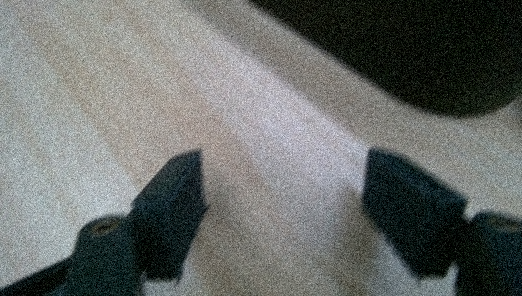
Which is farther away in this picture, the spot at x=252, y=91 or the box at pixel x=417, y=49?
The spot at x=252, y=91
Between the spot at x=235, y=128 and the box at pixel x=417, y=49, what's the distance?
8.3 cm
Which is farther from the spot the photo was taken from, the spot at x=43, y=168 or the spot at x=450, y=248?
The spot at x=43, y=168
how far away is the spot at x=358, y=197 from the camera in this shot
10.7 cm
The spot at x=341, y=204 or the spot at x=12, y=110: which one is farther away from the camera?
The spot at x=12, y=110
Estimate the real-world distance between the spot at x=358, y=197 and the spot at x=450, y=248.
4.5 cm
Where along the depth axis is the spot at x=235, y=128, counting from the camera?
12.4 cm
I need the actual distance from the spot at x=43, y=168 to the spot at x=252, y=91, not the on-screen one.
9.9 cm
